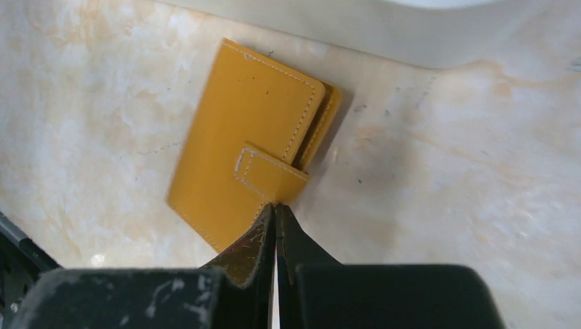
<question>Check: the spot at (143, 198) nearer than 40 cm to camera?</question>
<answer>Yes.</answer>
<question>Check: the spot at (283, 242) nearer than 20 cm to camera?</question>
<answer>Yes.</answer>
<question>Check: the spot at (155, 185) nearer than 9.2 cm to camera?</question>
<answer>No.</answer>
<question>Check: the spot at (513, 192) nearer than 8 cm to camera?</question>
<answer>No.</answer>
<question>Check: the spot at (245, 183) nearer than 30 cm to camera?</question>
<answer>Yes.</answer>
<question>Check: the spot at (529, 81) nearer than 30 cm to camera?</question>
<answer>Yes.</answer>
